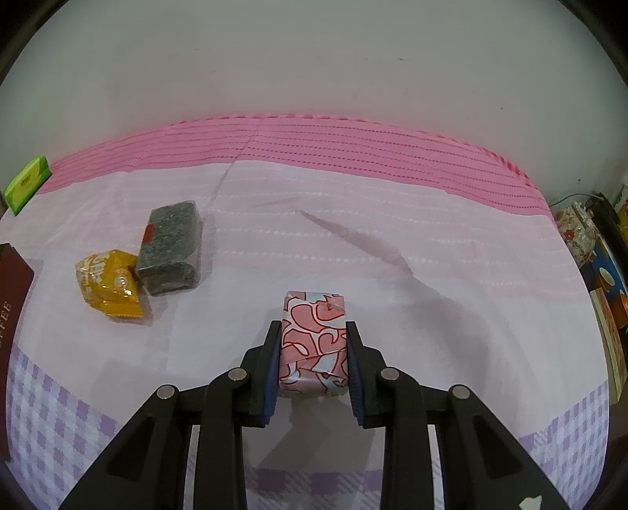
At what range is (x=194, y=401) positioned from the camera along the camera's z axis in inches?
2.61

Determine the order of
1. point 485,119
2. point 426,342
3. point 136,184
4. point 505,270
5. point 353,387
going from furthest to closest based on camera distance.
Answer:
point 485,119 > point 136,184 > point 505,270 > point 426,342 > point 353,387

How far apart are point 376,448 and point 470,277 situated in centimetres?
13.8

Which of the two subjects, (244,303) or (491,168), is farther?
(491,168)

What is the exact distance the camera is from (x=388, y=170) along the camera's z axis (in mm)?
240

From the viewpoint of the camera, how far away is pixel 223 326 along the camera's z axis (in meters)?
0.129

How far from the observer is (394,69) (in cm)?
24.4

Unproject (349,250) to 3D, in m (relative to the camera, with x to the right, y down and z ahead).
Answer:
(0.026, -0.011, 0.167)

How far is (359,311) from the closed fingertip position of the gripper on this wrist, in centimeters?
3.1

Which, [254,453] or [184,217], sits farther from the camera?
[184,217]

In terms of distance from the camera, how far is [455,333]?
0.424 feet

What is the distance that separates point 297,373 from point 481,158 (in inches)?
15.38

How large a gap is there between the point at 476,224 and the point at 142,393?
0.302m

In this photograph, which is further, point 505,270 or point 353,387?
point 505,270

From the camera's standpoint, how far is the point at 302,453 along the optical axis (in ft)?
0.300

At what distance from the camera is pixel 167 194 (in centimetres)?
19.8

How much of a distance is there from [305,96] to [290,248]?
0.874 ft

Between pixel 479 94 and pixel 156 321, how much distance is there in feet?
1.610

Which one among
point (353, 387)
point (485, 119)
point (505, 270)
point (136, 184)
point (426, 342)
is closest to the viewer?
point (353, 387)

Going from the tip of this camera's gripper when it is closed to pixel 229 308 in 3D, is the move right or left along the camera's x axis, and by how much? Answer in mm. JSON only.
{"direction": "left", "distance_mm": 50}

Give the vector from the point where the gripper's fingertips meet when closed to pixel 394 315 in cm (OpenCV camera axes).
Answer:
(4.8, -0.7, 0.9)

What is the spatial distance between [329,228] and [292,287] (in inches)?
2.29

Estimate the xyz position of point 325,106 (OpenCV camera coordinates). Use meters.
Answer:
(0.020, -0.235, 0.300)

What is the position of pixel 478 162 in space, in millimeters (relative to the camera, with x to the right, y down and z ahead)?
(250, -157, 276)

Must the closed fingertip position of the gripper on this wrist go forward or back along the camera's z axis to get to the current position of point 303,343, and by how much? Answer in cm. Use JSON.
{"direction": "back", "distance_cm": 2.8}

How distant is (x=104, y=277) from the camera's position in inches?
4.15

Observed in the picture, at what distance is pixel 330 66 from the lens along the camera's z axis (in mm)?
251
